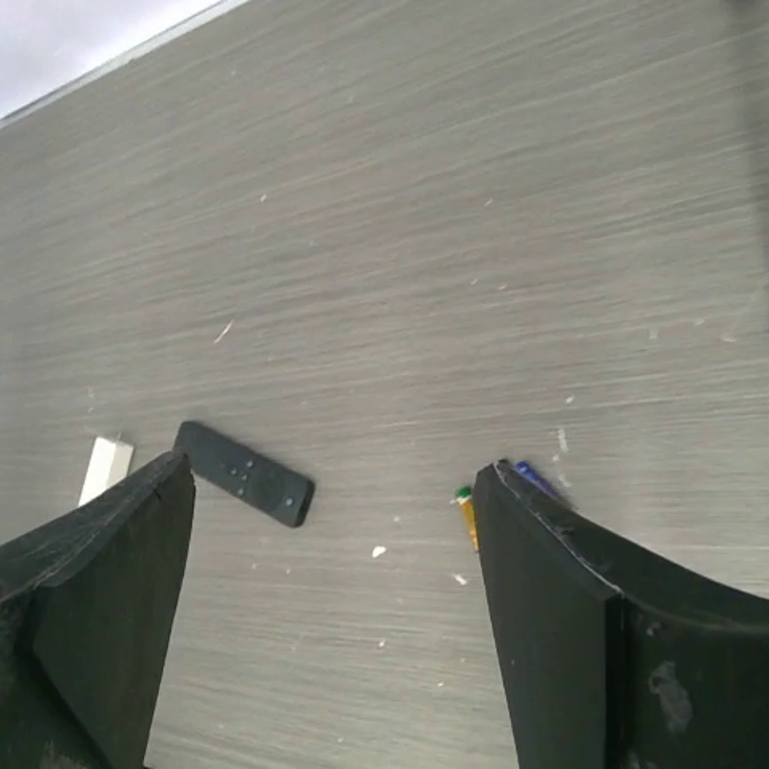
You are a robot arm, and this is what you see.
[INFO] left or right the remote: left
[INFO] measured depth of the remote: 58 cm
